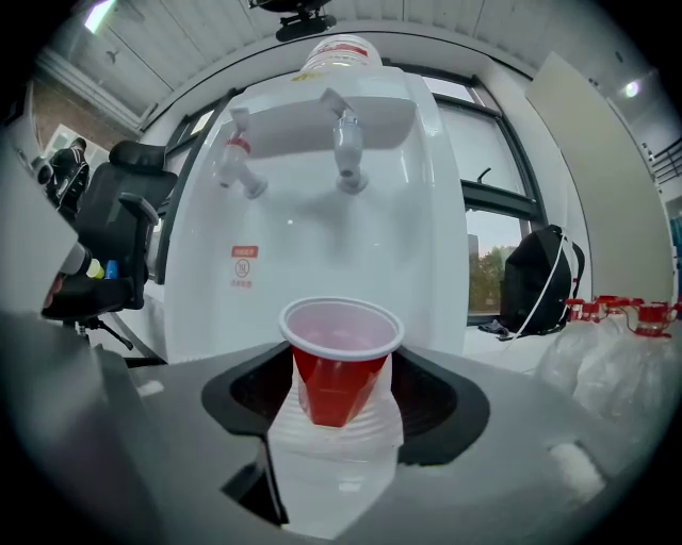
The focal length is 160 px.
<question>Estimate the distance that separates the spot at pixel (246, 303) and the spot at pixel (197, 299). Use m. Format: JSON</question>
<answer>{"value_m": 0.070}</answer>
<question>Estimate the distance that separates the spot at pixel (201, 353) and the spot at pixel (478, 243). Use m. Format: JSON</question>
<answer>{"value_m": 1.163}</answer>
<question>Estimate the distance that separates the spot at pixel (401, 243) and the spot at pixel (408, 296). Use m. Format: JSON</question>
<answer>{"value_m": 0.045}</answer>
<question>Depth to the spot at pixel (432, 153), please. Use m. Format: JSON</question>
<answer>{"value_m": 0.113}</answer>
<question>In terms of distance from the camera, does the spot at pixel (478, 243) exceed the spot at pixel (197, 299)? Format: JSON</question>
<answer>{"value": true}</answer>
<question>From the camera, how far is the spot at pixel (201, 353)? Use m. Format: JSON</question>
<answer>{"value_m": 0.132}</answer>
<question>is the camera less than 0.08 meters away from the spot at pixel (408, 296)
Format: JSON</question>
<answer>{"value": false}</answer>
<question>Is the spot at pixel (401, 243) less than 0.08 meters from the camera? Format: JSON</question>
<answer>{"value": false}</answer>
